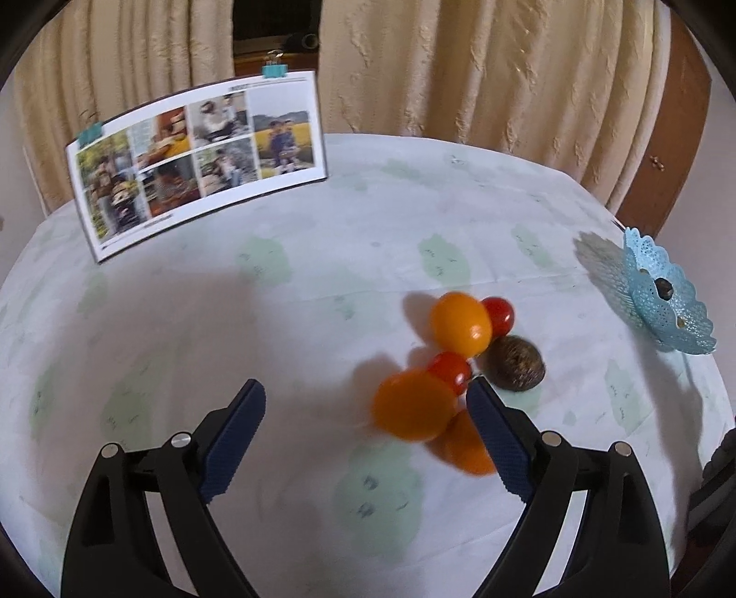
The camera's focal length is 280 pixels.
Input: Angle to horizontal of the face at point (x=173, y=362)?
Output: 0°.
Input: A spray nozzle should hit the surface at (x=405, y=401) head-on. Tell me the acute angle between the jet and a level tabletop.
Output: 73°.
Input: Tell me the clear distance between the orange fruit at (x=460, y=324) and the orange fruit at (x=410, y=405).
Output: 31 millimeters.
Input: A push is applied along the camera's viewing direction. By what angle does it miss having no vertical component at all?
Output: 49°.
